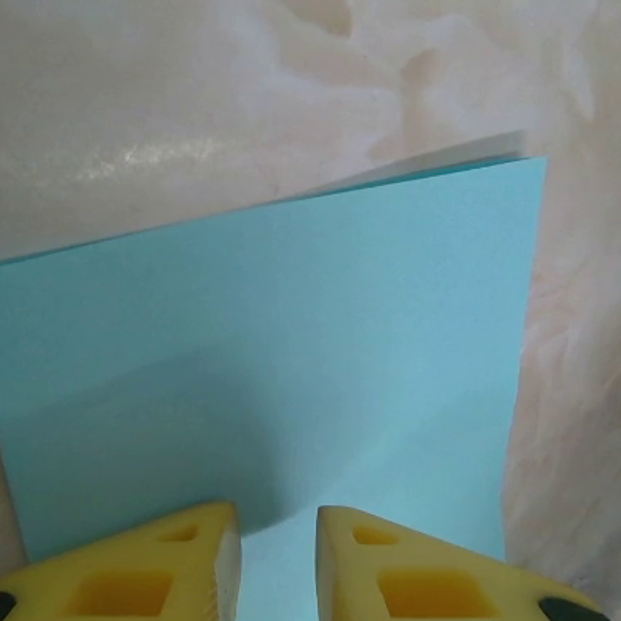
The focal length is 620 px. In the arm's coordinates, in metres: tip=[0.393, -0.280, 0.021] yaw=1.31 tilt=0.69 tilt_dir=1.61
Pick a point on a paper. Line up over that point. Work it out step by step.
Paper: at (282, 360)
Where the gripper would land: (256, 521)
Error right in the image: about 0.004 m
Error up in the image: about 0.026 m
Image right, in the arm's axes = (cos(yaw), sin(yaw)) = (cos(1.31), sin(1.31)) = (0.258, 0.966)
Image up, in the arm's axes = (-sin(yaw), cos(yaw)) = (-0.966, 0.258)
Move = error right * image right + error up * image up = 0.004 * (0.258, 0.966) + 0.026 * (-0.966, 0.258) = (-0.024, 0.011) m
Goal = tip + move = (0.393, -0.280) + (-0.024, 0.011) = (0.369, -0.269) m
Distance to move = sqrt((-0.024)^2 + 0.011^2) = 0.026 m
Already lined up (within 0.02 m)? 0.026 >= 0.02, so no
